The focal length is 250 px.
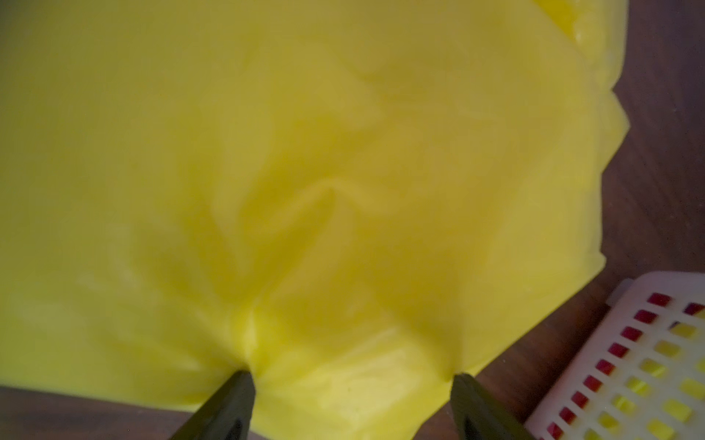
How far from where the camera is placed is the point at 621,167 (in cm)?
12.2

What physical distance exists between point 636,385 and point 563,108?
0.439ft

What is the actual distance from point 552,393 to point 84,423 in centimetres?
22.3

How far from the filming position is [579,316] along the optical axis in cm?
14.8

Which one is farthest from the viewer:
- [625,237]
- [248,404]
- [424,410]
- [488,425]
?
[625,237]

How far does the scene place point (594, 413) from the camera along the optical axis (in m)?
0.126

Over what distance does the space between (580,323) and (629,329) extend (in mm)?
20

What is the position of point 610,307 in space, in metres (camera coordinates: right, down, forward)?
(0.158, 0.041, 0.150)

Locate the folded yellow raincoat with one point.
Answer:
(343, 152)

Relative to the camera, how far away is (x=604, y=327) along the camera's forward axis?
142 millimetres

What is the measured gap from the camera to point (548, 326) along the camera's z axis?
14.2 centimetres

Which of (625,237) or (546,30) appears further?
(625,237)

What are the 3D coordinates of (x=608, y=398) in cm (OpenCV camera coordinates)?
(13.1, 7.7, 12.5)

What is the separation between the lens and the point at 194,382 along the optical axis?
0.276 feet

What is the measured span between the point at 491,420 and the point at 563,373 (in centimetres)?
12.4

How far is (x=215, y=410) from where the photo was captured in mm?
72

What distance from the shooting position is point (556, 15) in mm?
83

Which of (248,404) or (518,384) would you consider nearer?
(248,404)
